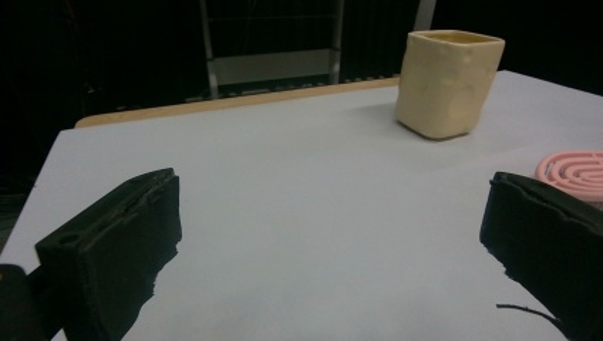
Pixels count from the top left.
the point at (437, 108) depth	14 inches
sensor-to-point at (406, 22) distance	78 inches
the point at (384, 14) depth	76 inches
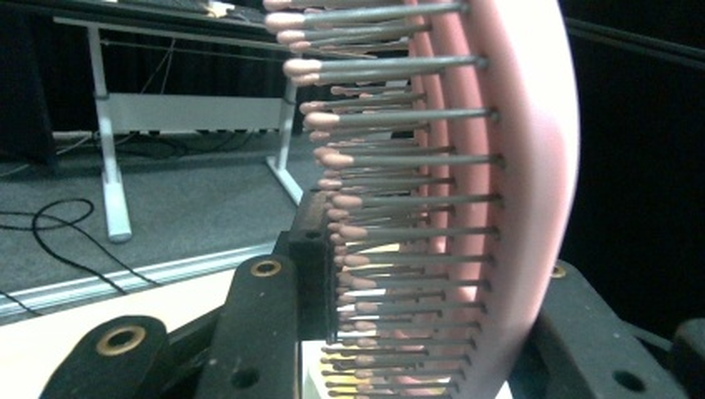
the point at (180, 256) depth	50 inches
sensor-to-point at (102, 215) distance	53 inches
the point at (662, 188) depth	34 inches
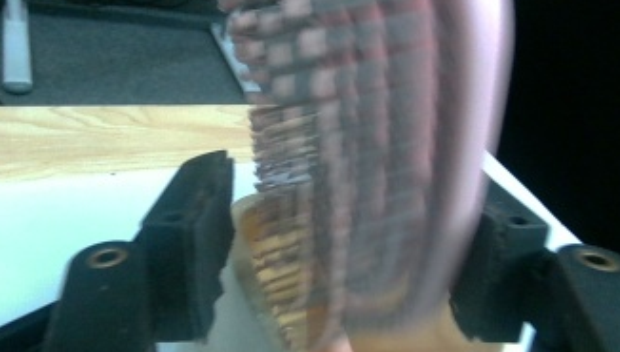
the point at (111, 257) depth	3 inches
sensor-to-point at (210, 18) distance	72 inches
the point at (328, 297) depth	4 inches
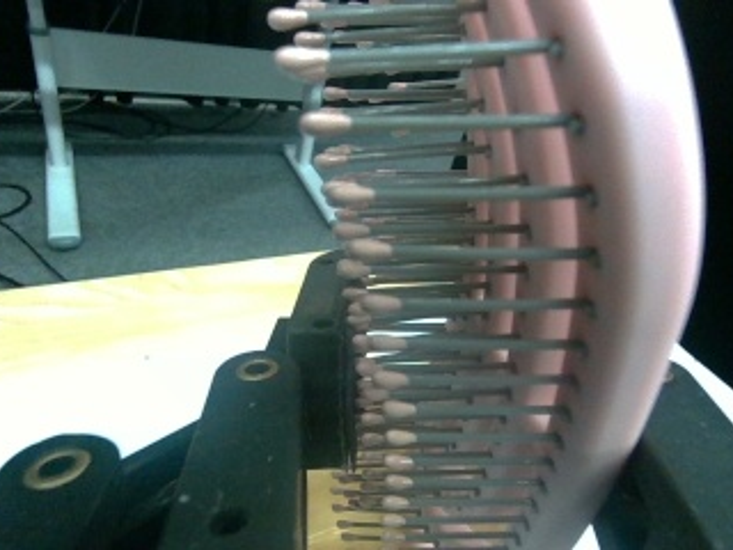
the point at (154, 200) depth	57 inches
sensor-to-point at (443, 489) distance	3 inches
the point at (1, 255) depth	45 inches
